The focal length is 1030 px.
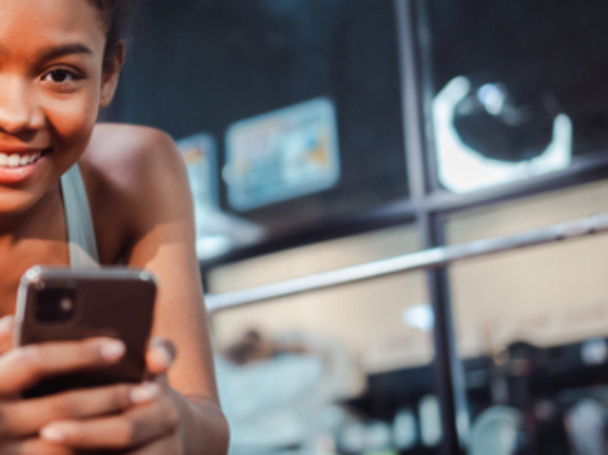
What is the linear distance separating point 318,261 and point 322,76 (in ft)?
2.18

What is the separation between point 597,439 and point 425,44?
4.03ft

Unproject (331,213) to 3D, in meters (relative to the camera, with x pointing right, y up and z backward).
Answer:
(0.09, 0.05, -3.65)

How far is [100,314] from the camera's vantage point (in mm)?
547

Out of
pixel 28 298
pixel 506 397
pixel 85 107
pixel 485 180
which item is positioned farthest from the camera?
pixel 506 397

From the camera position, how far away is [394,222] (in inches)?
102

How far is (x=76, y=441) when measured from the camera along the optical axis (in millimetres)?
551

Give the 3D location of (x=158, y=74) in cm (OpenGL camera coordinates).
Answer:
(-51, 54, -362)

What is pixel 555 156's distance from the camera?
9.72 ft

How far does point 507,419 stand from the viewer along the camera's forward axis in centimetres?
290

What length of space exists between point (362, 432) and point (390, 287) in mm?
549

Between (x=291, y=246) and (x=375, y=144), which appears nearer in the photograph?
(x=291, y=246)

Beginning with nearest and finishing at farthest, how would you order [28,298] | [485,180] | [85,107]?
[28,298]
[85,107]
[485,180]

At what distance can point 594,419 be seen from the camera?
313 centimetres

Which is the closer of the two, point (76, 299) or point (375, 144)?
point (76, 299)

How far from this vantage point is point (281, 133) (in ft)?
12.6

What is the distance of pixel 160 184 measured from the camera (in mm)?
916

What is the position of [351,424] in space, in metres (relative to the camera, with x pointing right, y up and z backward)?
(0.16, -0.67, -3.59)

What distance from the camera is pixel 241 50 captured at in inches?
149

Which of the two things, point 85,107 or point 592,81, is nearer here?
point 85,107

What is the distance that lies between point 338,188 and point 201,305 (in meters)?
2.83

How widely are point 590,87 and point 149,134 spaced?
227 cm

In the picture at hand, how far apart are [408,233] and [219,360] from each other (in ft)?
2.49
